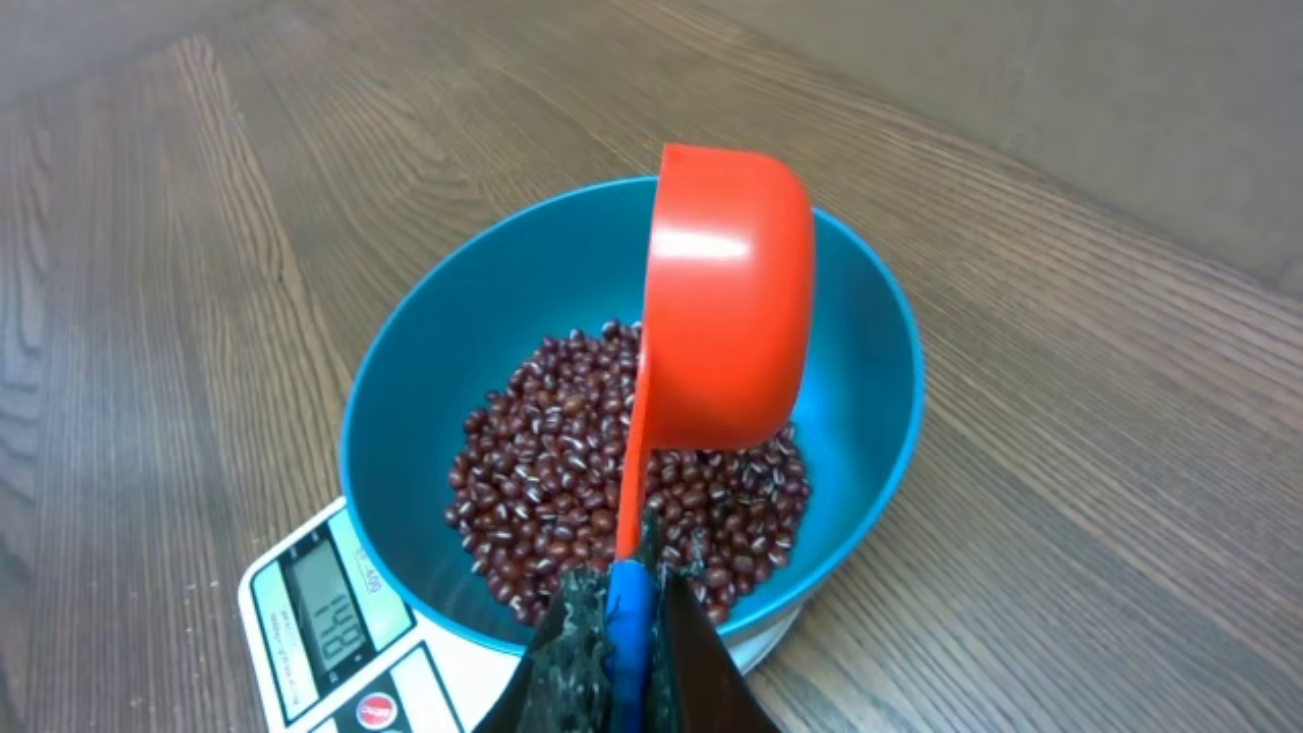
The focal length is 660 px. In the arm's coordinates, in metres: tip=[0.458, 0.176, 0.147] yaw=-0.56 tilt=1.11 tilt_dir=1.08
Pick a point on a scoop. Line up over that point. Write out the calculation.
Scoop: at (725, 306)
Spot straight below the gripper: below the picture
Gap right in the picture ≈ 0.015 m
Gap up in the picture ≈ 0.055 m
Picture right, in the arm's axes = (cos(yaw), sin(yaw)) = (cos(-0.56), sin(-0.56)) = (0.847, -0.531)
Picture up, in the arm's axes = (-sin(yaw), cos(yaw)) = (0.531, 0.847)
Move = gap right × picture right + gap up × picture up = 0.015 × (0.847, -0.531) + 0.055 × (0.531, 0.847) = (0.042, 0.039) m
Goal = tip + move = (0.458, 0.176) + (0.042, 0.039) = (0.500, 0.215) m
Distance to move = √(0.042² + 0.039²) = 0.057 m
Already lined up (within 0.02 m)? 0.057 ≥ 0.02, so no
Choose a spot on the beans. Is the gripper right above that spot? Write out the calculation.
Beans: at (542, 479)
Spot straight below the gripper: below the picture
Gap right in the picture ≈ -0.047 m
Gap up in the picture ≈ 0.073 m
Picture right, in the arm's axes = (cos(yaw), sin(yaw)) = (cos(-0.56), sin(-0.56)) = (0.847, -0.531)
Picture up, in the arm's axes = (-sin(yaw), cos(yaw)) = (0.531, 0.847)
Move = gap right × picture right + gap up × picture up = -0.047 × (0.847, -0.531) + 0.073 × (0.531, 0.847) = (-0.001, 0.087) m
Goal = tip + move = (0.458, 0.176) + (-0.001, 0.087) = (0.457, 0.263) m
Distance to move = √((-0.001)² + 0.087²) = 0.087 m
Lined up (within 0.02 m)? 0.087 ≥ 0.02, so no
